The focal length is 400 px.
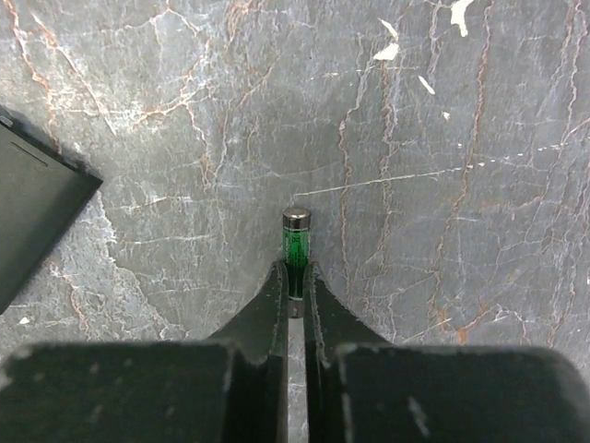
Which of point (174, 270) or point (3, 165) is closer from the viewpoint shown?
point (3, 165)

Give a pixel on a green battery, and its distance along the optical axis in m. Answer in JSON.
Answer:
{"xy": [296, 238], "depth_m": 0.140}

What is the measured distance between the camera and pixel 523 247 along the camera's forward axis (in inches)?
6.48

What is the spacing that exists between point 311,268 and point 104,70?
0.285ft

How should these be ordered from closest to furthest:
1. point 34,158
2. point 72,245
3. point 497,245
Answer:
1. point 34,158
2. point 72,245
3. point 497,245

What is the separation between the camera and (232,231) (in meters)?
0.14

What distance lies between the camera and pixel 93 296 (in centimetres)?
14.8

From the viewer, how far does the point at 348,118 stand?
0.13 m

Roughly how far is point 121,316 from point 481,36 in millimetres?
161

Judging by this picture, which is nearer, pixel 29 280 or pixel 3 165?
pixel 3 165

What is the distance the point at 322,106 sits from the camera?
12.9 centimetres

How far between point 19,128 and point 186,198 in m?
0.05

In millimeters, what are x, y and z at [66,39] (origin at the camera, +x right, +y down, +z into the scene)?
(-64, -51, 112)

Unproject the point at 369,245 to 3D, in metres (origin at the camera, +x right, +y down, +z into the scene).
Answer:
(0.029, 0.009, 0.154)

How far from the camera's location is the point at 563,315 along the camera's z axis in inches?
7.28

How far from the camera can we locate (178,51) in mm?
117

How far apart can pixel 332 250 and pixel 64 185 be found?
93 mm

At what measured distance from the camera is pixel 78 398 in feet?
0.10
